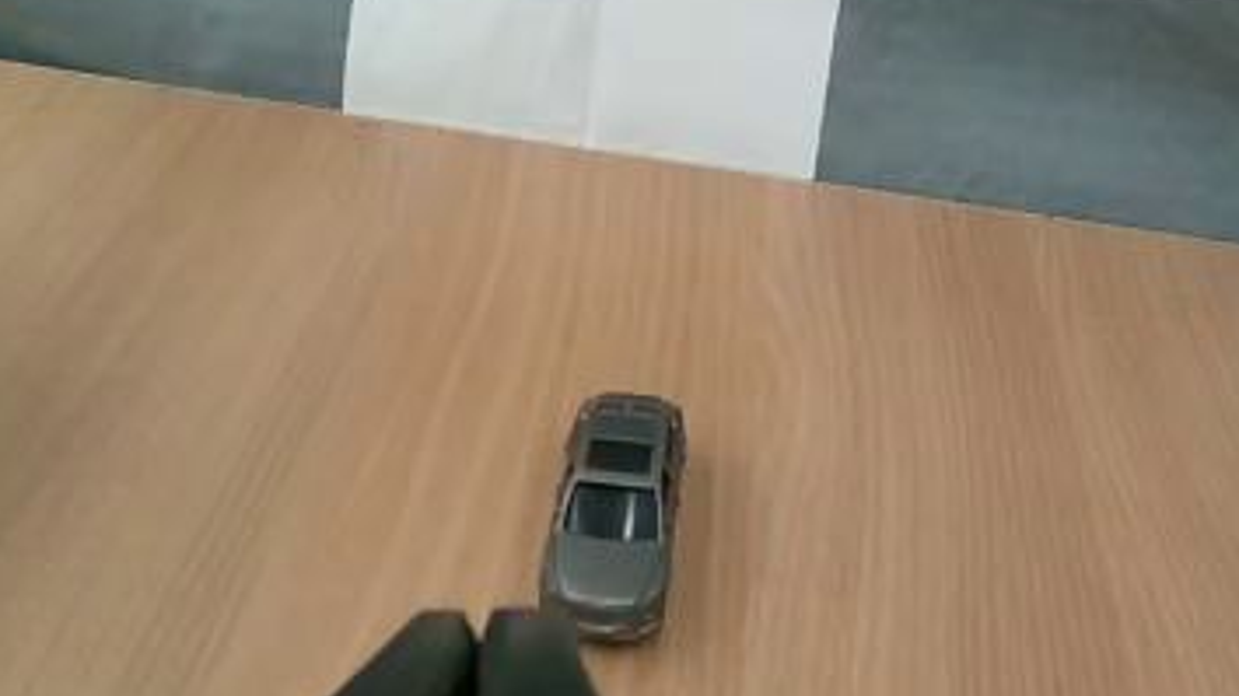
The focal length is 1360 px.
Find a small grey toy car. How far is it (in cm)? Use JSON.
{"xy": [607, 571], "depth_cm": 27.6}
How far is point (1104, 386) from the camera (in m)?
0.374
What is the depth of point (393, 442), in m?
0.324
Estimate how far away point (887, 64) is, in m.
0.441
